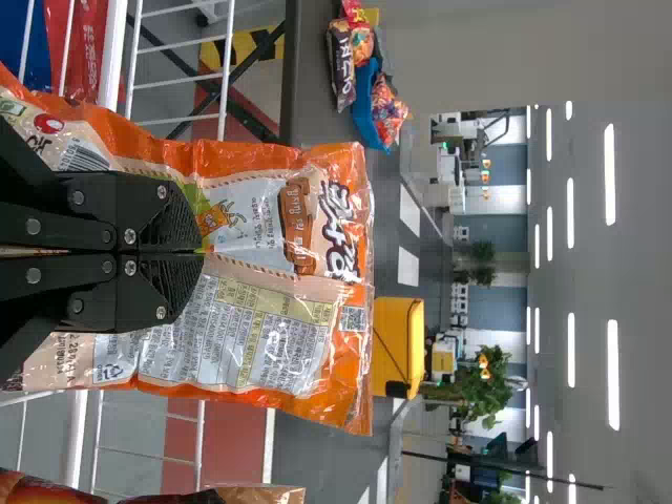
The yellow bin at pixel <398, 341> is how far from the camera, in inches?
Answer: 122.4
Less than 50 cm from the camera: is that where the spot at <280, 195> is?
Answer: yes
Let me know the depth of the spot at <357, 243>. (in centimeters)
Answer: 20.9
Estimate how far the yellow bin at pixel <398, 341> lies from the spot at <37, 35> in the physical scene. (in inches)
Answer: 119.1
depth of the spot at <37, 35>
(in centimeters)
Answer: 27.1
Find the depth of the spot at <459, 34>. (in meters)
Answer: 1.571
